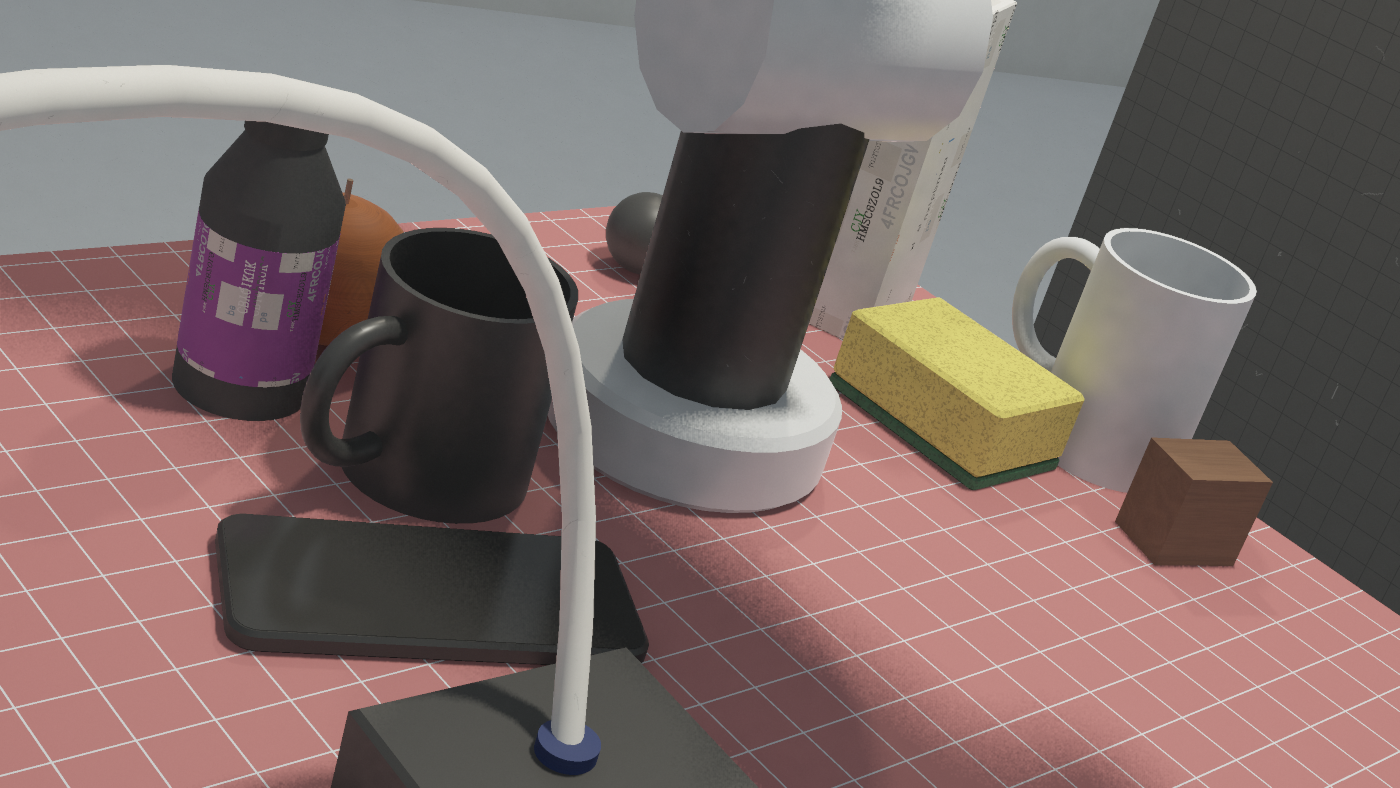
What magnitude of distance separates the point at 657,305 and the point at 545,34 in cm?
339.4

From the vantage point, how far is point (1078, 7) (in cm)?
472.2

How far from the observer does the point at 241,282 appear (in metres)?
0.71

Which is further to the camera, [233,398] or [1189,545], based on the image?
[1189,545]

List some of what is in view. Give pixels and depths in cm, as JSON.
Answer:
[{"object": "phone", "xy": [407, 591], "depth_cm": 65.2}]

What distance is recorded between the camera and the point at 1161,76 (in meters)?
1.26

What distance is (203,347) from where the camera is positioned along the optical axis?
72.2cm

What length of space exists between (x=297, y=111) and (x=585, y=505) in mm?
190

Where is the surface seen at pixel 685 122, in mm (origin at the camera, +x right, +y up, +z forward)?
(-5, 99, 713)

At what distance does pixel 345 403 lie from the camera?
765 mm

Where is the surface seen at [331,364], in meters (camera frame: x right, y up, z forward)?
(-0.124, 0.010, 0.659)

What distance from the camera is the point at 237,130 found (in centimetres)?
321.8

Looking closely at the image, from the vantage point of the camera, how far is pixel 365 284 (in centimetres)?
76.9

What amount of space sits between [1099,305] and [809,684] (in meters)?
0.26

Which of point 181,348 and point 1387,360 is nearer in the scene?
point 181,348

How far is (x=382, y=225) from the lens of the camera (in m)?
0.78

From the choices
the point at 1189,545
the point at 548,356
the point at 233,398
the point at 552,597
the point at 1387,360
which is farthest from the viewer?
the point at 1387,360

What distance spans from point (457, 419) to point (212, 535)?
0.304 feet
